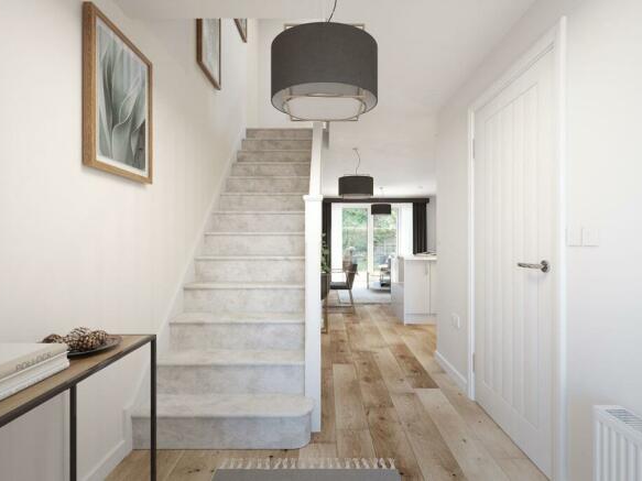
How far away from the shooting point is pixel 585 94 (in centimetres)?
165

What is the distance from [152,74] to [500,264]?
233 centimetres

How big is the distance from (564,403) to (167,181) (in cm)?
249

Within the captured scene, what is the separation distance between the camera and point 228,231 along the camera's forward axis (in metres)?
3.62

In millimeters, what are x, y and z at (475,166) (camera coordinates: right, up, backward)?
(1085, 519, -2875)

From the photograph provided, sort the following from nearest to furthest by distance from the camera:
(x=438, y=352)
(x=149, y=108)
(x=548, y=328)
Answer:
(x=548, y=328) → (x=149, y=108) → (x=438, y=352)

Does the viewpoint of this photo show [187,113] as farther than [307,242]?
Yes

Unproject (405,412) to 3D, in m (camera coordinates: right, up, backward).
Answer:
(0.55, -1.12, -2.66)

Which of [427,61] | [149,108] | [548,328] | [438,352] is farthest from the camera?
[438,352]

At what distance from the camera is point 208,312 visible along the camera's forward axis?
2.91 meters

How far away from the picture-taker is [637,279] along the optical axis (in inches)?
54.4

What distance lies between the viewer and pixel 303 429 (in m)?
2.18

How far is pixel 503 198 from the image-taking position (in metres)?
2.41

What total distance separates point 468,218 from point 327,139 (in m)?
2.50

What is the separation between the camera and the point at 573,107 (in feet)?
5.67

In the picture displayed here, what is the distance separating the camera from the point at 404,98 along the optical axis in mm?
3555

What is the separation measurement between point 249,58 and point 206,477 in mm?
5470

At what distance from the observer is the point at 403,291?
577 centimetres

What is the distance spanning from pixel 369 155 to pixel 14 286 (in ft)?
17.4

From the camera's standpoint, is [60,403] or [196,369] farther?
[196,369]

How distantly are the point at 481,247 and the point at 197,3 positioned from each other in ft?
7.23

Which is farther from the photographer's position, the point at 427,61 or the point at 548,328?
the point at 427,61

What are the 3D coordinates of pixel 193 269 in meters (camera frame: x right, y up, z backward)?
(-0.97, -0.22, -3.14)
